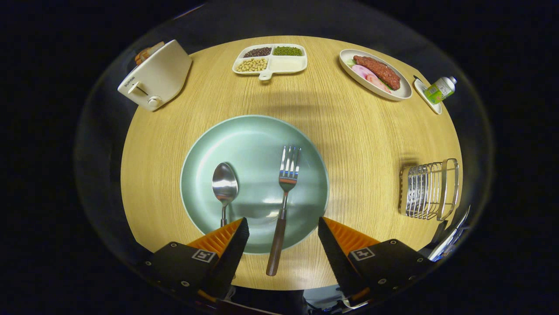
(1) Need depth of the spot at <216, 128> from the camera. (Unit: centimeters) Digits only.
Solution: 18.1
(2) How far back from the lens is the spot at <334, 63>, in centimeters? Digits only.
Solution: 23.2
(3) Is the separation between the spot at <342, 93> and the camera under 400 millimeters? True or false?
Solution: True
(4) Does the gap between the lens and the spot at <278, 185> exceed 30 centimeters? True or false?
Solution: False
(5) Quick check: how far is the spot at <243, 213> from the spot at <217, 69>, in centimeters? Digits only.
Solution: 35.4
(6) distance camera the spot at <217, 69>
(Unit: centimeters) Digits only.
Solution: 24.2
